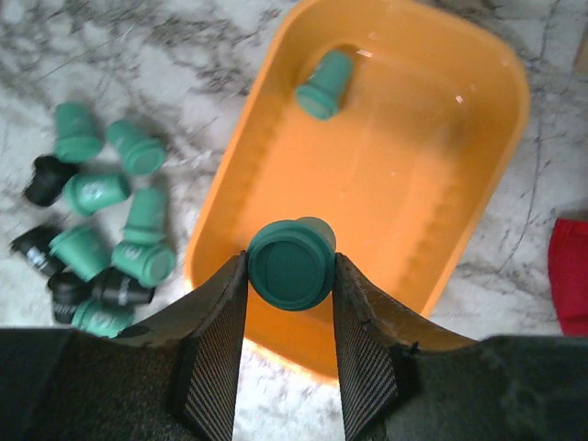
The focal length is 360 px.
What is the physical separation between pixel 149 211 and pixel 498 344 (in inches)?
11.58

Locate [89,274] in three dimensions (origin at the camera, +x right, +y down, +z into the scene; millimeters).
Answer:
(-177, 44, 306)

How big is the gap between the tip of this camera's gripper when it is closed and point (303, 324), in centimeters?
15.7

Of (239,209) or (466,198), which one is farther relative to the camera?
(239,209)

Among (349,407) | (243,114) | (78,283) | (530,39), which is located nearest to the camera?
(349,407)

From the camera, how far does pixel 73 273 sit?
1.036ft

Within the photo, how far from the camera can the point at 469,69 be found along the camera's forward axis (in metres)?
0.240

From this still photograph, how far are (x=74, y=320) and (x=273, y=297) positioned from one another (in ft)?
0.803

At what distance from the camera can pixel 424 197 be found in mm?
283

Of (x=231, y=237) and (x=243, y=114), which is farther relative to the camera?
(x=231, y=237)

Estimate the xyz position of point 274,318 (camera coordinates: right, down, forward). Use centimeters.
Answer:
(-1.7, 7.5, 28.3)

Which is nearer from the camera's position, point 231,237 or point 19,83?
point 231,237

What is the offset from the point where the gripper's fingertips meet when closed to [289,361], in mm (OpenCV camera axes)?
(1, 76, 95)

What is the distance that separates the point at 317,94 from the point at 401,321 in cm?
20.7

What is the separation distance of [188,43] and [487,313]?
13.07 inches

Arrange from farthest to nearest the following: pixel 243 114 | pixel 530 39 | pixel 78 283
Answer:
pixel 78 283 → pixel 530 39 → pixel 243 114

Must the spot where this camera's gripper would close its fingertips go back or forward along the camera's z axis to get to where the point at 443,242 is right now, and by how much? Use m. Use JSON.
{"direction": "forward", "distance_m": 0.095}

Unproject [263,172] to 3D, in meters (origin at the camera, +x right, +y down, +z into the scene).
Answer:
(-0.027, -0.041, 0.296)

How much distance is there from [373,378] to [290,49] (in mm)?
228

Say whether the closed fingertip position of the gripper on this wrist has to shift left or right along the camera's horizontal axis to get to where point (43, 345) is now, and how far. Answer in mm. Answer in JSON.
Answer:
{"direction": "left", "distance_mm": 17}

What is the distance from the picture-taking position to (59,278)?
1.010 feet

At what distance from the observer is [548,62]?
26.6cm

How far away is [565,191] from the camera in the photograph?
0.272m

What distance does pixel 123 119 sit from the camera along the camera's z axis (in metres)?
0.299

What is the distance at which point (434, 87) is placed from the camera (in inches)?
10.76

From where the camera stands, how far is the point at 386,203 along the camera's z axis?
288mm

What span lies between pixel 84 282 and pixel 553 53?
16.48 inches
